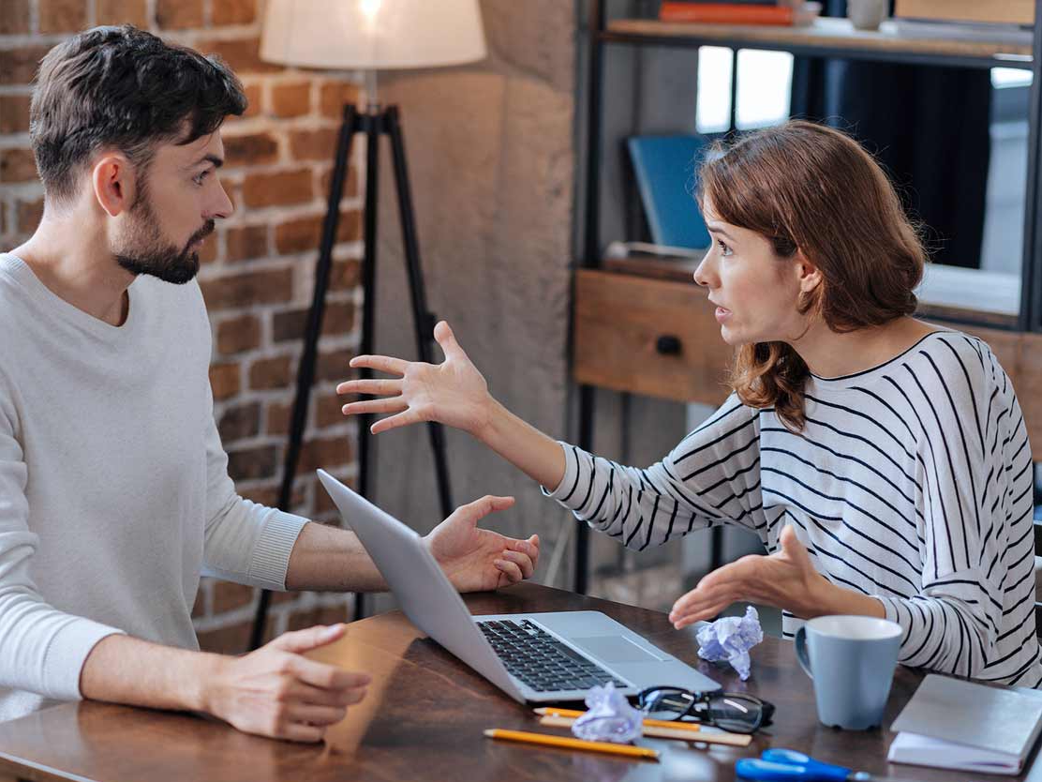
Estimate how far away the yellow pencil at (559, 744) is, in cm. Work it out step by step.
Opposite edges: (483, 733), (658, 755)
Physical size across the line of sight ≈ 16.5 cm
Size in pixels = √((658 − 483)² + (755 − 733)²) = 176 px
Focal length ≈ 3050 px
Depth = focal length × physical size / size in pixels = 3050 × 16.5 / 176 = 285.9 cm
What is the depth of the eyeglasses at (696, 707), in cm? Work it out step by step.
Opposite edges: (637, 701), (772, 717)
Physical size across the line of sight ≈ 13.1 cm
Size in pixels = √((772 − 637)² + (717 − 701)²) = 136 px
Depth = focal length × physical size / size in pixels = 3050 × 13.1 / 136 = 293.8 cm
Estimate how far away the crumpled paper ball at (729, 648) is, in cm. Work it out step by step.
Opposite edges: (747, 607), (746, 680)
Physical size across the line of sight ≈ 7.3 cm
Size in pixels = √((747 − 746)² + (680 − 607)²) = 73 px
Depth = focal length × physical size / size in pixels = 3050 × 7.3 / 73 = 305.0 cm
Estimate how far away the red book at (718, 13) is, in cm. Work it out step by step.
Opposite edges: (659, 10), (794, 14)
Physical size across the line of sight ≈ 19.9 cm
Size in pixels = √((794 − 659)² + (14 − 10)²) = 135 px
Depth = focal length × physical size / size in pixels = 3050 × 19.9 / 135 = 449.6 cm
